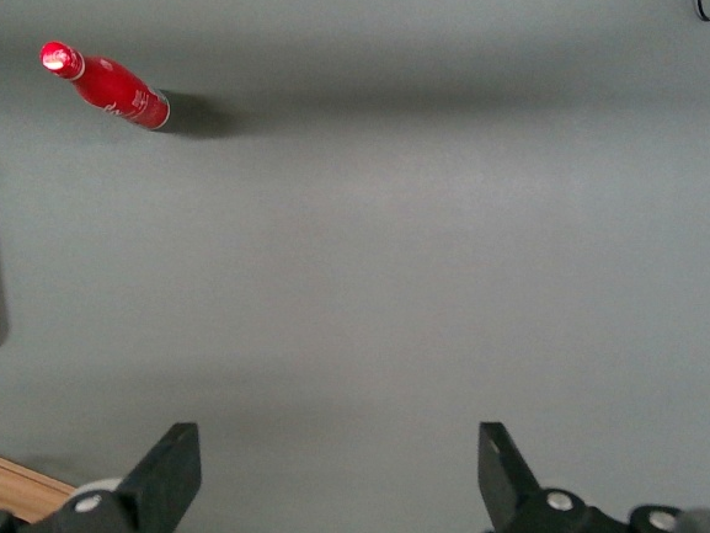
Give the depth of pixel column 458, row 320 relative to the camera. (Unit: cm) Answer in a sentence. From where the picture was taken, pixel column 458, row 320 is about 61.8 centimeters away.
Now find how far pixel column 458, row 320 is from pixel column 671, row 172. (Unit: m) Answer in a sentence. In the real scene, pixel column 671, row 172 and pixel column 458, row 320 are separated by 0.319 meters, point to point.
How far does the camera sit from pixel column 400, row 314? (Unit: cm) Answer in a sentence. In camera coordinates, pixel column 400, row 314 has a depth of 61.5 centimeters.
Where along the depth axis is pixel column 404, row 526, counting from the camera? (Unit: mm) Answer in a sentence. Measured from the camera, pixel column 404, row 526 is 656 millimeters away.
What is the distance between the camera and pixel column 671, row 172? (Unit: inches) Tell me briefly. The depth of pixel column 671, row 172 is 23.6 inches.
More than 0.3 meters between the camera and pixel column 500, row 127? Yep
